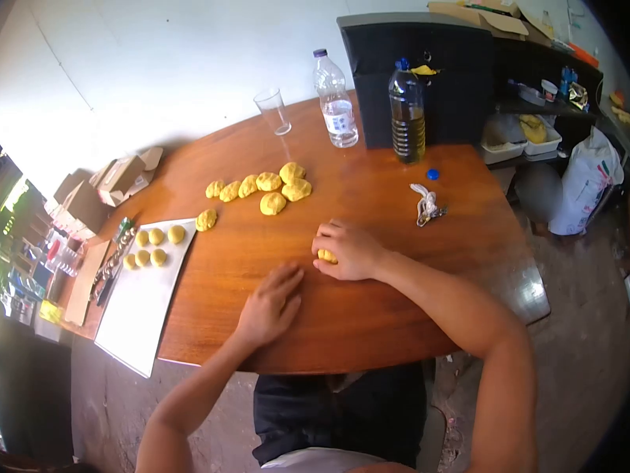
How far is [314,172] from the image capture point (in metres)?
0.61

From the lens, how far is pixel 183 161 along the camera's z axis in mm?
872

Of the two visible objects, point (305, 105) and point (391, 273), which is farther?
point (305, 105)

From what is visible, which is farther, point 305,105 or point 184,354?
point 305,105

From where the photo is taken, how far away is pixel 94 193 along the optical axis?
843 millimetres

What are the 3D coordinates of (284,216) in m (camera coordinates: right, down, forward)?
(-0.070, -0.046, 0.544)

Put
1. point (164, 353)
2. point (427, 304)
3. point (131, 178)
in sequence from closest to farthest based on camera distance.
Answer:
point (427, 304) < point (164, 353) < point (131, 178)

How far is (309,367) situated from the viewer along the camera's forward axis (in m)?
0.35

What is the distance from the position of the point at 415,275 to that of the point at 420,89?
0.36 meters

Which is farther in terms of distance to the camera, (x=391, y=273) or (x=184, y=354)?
(x=184, y=354)

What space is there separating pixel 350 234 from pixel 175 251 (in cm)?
46.5

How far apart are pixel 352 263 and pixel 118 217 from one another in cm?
108.1

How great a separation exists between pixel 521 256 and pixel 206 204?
81.6cm

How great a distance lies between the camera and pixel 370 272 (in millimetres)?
379

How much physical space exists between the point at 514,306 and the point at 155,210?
3.465 ft

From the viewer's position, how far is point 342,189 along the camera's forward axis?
0.54m

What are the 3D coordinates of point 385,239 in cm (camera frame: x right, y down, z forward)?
(12.7, 0.6, 42.3)

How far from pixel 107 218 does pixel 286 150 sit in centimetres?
95.1

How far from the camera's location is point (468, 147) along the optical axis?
1.748 ft

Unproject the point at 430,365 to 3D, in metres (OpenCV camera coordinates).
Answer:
(0.286, 0.308, 0.475)

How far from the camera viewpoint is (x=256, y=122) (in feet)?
2.82

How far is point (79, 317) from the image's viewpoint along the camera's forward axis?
52.8 cm

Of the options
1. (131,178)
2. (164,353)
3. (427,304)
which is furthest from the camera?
(131,178)
